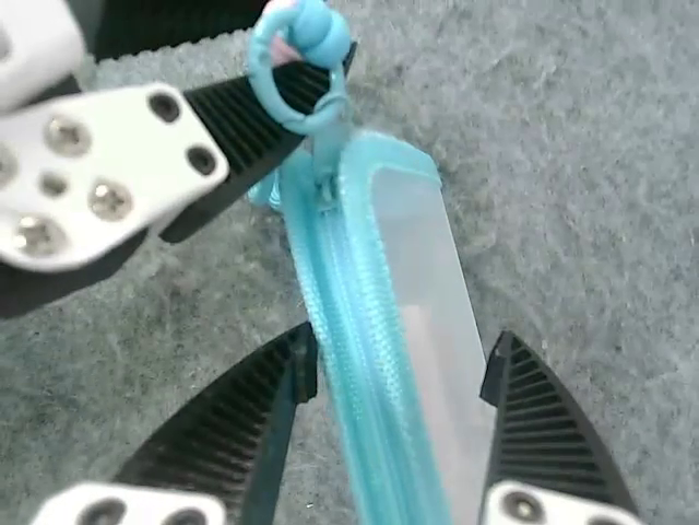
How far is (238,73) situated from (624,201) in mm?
193

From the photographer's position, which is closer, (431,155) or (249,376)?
(249,376)

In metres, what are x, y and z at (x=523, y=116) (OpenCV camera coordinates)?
(0.079, -0.071, 0.238)

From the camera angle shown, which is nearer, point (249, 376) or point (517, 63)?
point (249, 376)

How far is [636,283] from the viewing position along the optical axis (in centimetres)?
24.0

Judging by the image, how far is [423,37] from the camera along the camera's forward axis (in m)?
0.23

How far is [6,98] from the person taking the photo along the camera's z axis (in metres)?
0.07

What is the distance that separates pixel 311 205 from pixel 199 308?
109mm

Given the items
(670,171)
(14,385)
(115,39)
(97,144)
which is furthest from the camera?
(670,171)

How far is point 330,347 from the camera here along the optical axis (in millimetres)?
120

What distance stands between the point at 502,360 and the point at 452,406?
10.3 centimetres

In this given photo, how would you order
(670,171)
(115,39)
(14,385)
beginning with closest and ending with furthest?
(115,39) → (14,385) → (670,171)

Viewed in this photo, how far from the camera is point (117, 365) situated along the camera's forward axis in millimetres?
211

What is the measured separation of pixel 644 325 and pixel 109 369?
0.810ft

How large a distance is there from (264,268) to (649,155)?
19.6 cm

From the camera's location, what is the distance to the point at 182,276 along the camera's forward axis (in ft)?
0.71

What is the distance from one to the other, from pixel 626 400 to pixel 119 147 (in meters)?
0.24

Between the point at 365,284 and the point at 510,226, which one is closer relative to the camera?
the point at 365,284

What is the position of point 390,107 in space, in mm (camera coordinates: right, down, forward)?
(14, -73, 231)

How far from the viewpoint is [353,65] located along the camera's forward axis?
230 mm

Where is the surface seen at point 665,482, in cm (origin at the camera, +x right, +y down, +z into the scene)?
(14.7, 10.5, 23.6)

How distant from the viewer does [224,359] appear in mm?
216

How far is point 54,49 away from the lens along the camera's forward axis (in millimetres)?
67
